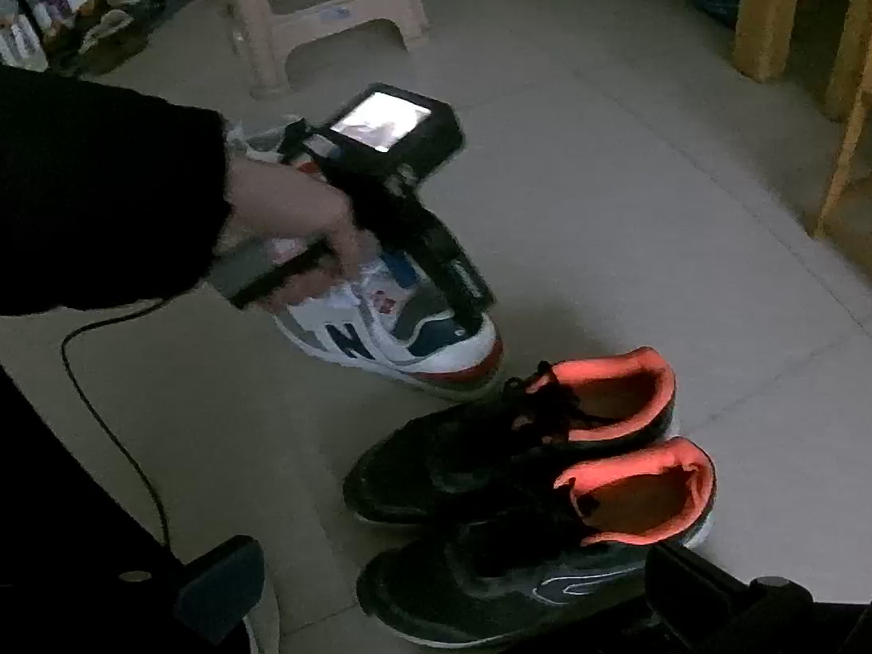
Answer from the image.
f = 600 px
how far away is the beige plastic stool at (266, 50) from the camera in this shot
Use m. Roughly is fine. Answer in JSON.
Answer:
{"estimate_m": 0.90}
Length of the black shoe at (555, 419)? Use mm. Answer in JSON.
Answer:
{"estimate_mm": 294}
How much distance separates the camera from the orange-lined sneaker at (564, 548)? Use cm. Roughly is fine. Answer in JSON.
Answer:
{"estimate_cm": 41}
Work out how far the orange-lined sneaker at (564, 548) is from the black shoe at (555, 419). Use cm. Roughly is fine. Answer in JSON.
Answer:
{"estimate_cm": 10}
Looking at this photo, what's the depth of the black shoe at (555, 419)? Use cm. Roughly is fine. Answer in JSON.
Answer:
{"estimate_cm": 46}
